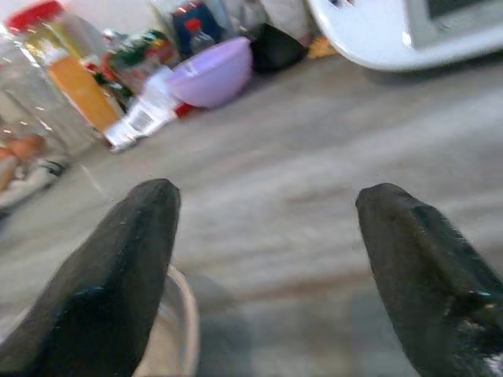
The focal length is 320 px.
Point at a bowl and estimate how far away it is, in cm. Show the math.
Pixel: (212, 78)
Edges: (176, 96), (251, 58)
Span in the image = sqrt((251 - 176)^2 + (96 - 58)^2) = 84 px
True span ≈ 12.2 cm
Distance = focal length * true span / span in the image = 320 * 12.2 / 84 = 46.5 cm
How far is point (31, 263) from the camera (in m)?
0.308
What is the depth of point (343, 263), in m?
0.158
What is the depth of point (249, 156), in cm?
29.7
